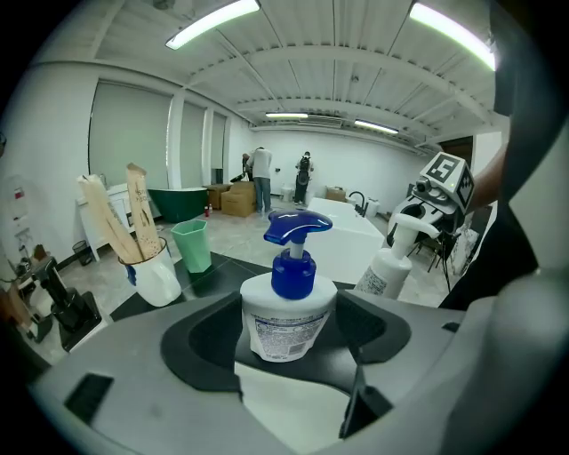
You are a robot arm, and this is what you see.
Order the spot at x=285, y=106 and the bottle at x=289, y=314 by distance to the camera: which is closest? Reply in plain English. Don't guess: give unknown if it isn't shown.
The bottle at x=289, y=314, by the look of it.
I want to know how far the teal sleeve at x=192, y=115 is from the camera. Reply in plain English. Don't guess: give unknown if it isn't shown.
unknown
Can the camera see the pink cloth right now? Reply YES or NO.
NO.
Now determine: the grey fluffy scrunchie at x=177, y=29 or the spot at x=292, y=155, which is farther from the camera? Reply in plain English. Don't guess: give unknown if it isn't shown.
unknown
